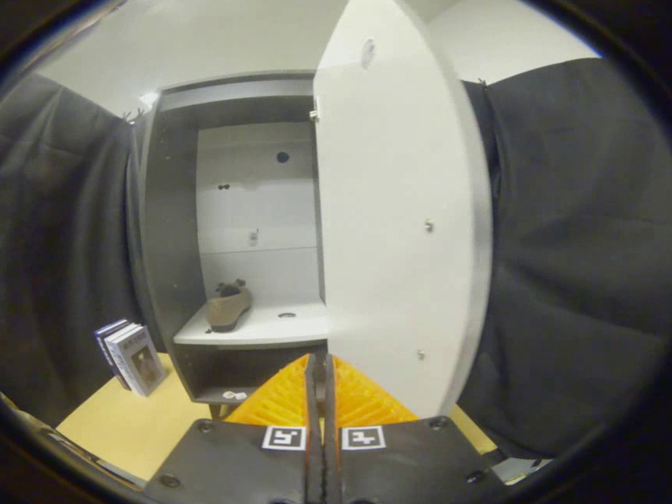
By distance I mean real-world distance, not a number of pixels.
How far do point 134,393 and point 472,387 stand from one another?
4.300 ft

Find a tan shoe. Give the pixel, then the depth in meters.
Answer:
[229,309], 0.480 meters

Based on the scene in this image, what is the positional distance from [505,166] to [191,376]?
47.36 inches

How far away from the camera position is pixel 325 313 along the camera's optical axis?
1.948 feet

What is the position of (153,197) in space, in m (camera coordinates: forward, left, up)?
(0.397, 0.355, 0.126)

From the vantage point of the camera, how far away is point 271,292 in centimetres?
72.6

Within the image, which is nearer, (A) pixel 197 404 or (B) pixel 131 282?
(A) pixel 197 404

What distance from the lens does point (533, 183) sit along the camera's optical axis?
2.059 feet

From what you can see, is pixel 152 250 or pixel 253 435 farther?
pixel 152 250

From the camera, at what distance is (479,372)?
834 millimetres

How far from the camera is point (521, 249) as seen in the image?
2.304 feet

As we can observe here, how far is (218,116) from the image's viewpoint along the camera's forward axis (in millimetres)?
536

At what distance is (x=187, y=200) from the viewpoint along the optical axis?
23.12 inches

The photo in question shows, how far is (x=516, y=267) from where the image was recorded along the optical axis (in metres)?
0.724

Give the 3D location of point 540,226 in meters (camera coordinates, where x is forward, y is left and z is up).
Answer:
(0.618, -0.658, 0.096)

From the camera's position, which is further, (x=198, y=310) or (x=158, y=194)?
(x=198, y=310)

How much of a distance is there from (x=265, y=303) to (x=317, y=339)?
249 millimetres

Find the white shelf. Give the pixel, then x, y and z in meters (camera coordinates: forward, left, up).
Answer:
[279,330], at (0.492, 0.115, -0.186)

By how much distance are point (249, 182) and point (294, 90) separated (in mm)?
337

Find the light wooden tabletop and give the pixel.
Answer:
(131, 425)

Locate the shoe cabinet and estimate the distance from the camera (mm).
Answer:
(166, 223), 463 mm
